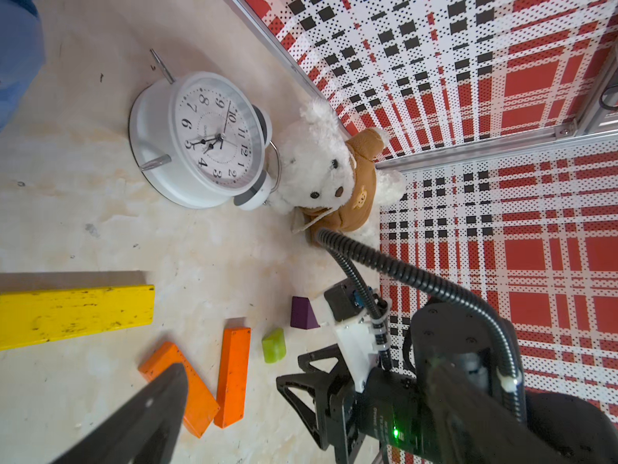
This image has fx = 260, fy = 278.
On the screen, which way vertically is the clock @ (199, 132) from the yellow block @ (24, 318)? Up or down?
Up
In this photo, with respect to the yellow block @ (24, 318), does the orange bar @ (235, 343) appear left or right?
Right
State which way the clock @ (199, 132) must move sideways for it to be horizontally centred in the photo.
Right
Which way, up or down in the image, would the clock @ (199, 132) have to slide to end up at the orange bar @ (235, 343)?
Down
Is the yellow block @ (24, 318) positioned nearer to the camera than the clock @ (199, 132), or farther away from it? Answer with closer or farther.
Closer
